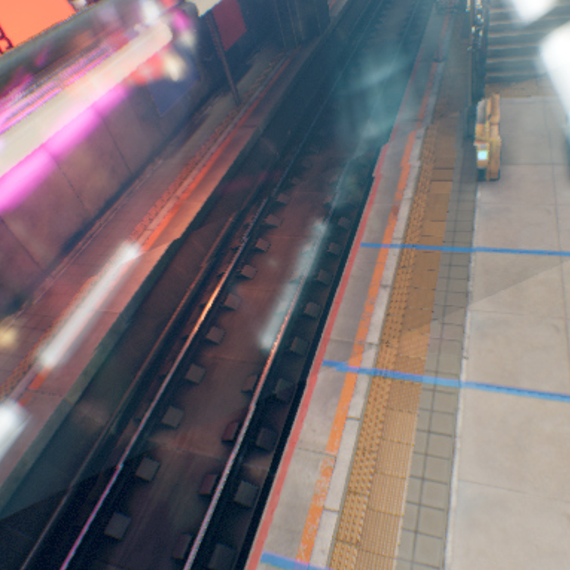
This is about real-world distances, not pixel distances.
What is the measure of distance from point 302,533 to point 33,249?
351 inches

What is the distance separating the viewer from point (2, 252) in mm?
10895

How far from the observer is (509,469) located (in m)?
6.48

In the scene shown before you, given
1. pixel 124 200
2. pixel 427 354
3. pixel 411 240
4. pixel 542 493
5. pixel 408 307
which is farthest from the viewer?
pixel 124 200

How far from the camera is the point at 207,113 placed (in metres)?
17.0

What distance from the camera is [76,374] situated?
973cm

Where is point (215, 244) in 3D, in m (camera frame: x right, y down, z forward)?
(-1.88, -1.15, 13.19)

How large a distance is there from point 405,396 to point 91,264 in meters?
8.43

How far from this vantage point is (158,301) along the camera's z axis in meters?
11.5

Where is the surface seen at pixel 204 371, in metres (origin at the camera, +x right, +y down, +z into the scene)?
(-1.69, 1.81, 10.52)

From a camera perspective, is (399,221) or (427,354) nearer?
(427,354)

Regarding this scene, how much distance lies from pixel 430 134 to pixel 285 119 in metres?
6.17

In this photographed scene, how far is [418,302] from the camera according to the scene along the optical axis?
8816 mm

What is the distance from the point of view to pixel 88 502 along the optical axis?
9184 millimetres

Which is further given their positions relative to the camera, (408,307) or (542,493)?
(408,307)

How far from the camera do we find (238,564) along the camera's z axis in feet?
26.0

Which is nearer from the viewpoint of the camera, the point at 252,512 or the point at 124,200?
the point at 252,512

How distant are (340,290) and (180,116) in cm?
995

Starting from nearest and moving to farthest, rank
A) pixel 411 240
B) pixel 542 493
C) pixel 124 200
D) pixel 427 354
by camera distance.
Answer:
1. pixel 542 493
2. pixel 427 354
3. pixel 411 240
4. pixel 124 200

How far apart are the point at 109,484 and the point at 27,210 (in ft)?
21.1

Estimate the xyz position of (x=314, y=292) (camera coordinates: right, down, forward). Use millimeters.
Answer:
(744, 143, 11381)

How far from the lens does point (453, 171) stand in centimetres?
1130

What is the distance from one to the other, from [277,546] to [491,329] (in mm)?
4743
